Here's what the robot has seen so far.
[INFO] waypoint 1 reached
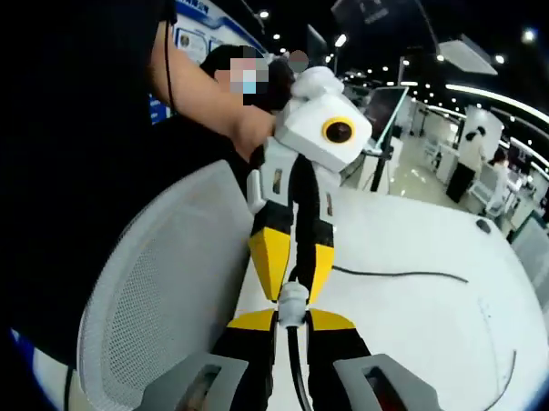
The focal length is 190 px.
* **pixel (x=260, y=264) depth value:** 12.8 centimeters
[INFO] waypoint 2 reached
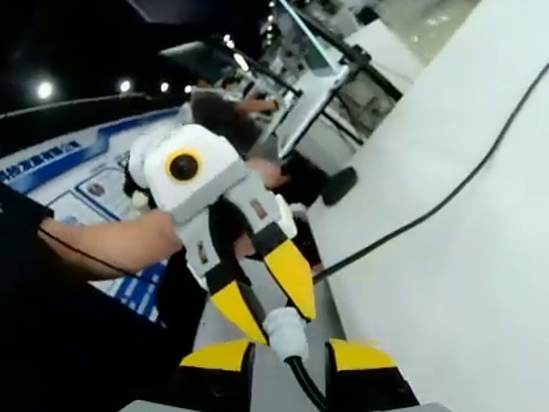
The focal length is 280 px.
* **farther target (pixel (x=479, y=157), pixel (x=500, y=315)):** pixel (x=479, y=157)
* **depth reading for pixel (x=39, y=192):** 137.2 centimeters
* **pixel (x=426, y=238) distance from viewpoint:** 30.5 centimeters
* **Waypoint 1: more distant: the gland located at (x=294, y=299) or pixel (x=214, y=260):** pixel (x=214, y=260)
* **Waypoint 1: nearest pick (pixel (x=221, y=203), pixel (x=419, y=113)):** pixel (x=221, y=203)
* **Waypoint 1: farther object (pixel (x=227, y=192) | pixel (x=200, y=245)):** pixel (x=227, y=192)
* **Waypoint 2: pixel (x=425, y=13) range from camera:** 296.3 centimeters
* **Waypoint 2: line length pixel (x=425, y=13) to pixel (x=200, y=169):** 459.5 centimeters
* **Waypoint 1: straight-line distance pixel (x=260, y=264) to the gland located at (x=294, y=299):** 3.5 centimeters
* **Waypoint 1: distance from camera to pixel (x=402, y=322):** 23.7 centimeters
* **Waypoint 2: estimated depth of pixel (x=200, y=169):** 20.0 centimeters
